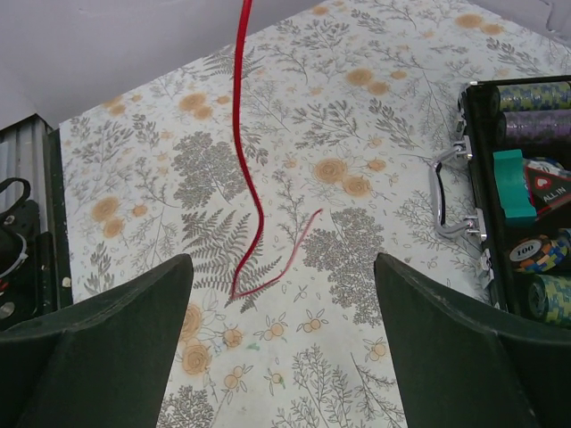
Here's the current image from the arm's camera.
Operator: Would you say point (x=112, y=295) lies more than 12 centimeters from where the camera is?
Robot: no
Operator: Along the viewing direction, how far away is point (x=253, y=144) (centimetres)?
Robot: From where the picture was taken, point (x=253, y=144) is about 48.0 centimeters away.
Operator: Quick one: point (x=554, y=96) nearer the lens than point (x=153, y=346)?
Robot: no
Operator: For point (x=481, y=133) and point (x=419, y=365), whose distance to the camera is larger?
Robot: Between point (x=419, y=365) and point (x=481, y=133), the one that lies farther from the camera is point (x=481, y=133).
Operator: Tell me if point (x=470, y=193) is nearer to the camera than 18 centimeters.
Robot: no
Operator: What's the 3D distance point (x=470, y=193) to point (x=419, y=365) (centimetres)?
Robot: The estimated distance from point (x=419, y=365) to point (x=470, y=193) is 32.0 centimeters.
